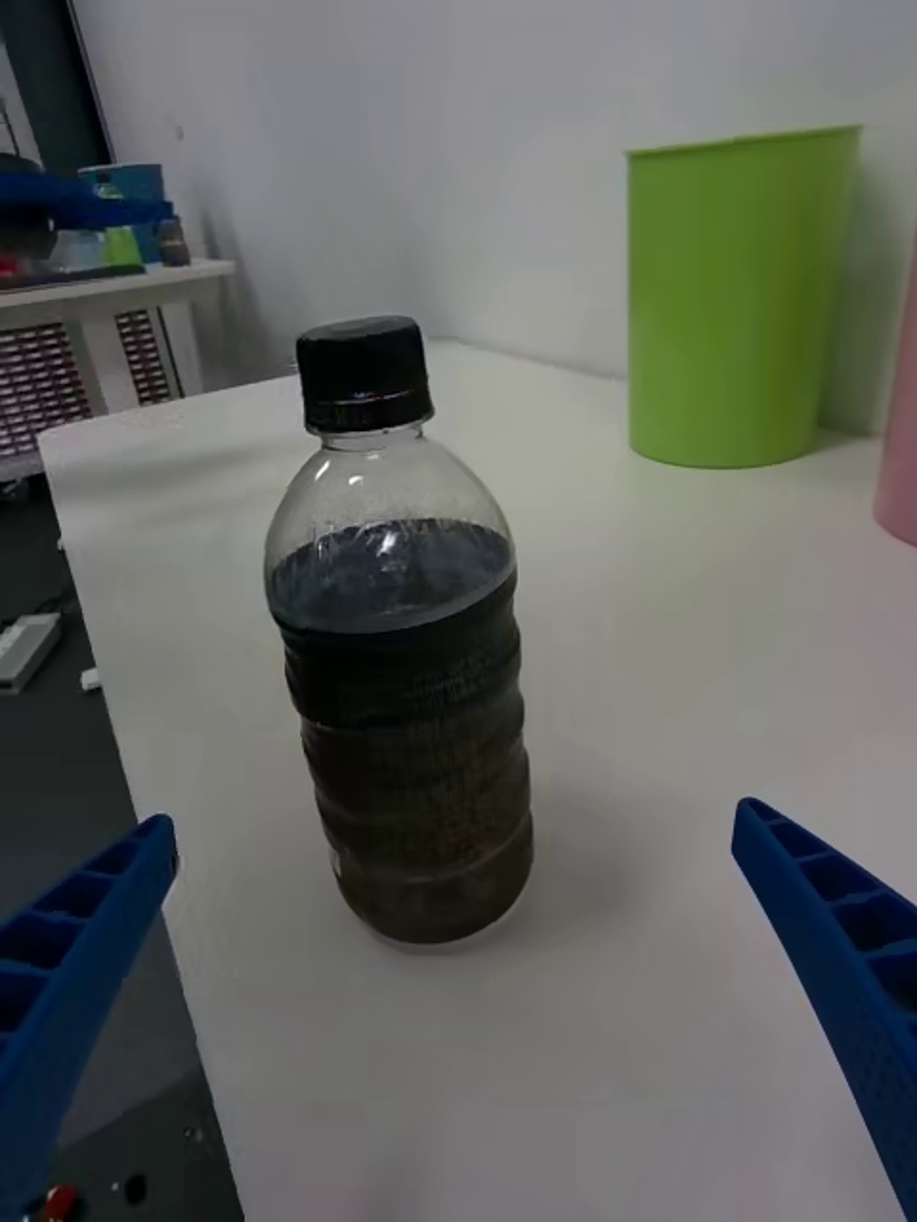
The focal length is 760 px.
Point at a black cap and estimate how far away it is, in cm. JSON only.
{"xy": [362, 375], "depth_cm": 16.8}
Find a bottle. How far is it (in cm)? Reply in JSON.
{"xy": [390, 592], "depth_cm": 17.8}
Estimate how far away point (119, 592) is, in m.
0.493
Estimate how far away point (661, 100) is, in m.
0.688
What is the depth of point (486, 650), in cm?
19.3
